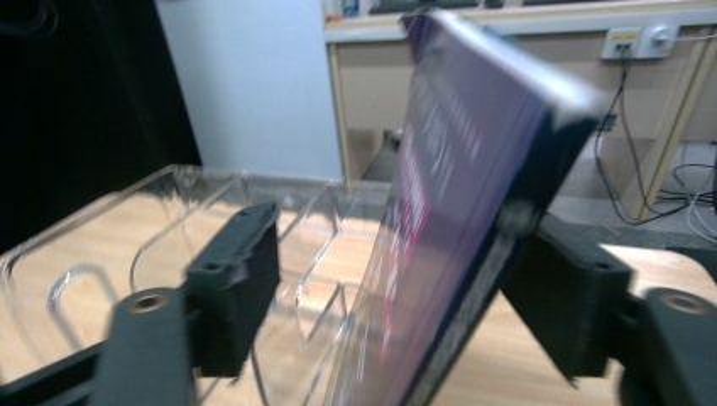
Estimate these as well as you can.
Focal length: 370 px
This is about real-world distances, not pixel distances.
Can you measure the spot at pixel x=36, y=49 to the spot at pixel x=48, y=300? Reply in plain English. A straight line from the spot at pixel x=36, y=49 to the spot at pixel x=48, y=300 would be 142 centimetres long.
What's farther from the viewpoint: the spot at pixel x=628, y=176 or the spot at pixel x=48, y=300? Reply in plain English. In this photo, of the spot at pixel x=628, y=176 and the spot at pixel x=48, y=300, the more distant one is the spot at pixel x=628, y=176.
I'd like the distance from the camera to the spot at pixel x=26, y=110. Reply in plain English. Seen from the camera, the spot at pixel x=26, y=110 lies at a depth of 122 centimetres.
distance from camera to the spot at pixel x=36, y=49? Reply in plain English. In this image, the depth of the spot at pixel x=36, y=49 is roughly 121 centimetres.
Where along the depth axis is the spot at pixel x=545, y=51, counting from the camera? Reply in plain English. The range from the camera to the spot at pixel x=545, y=51 is 121 centimetres.
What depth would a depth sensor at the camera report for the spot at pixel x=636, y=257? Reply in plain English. From the lens, the spot at pixel x=636, y=257 is about 38 centimetres away.
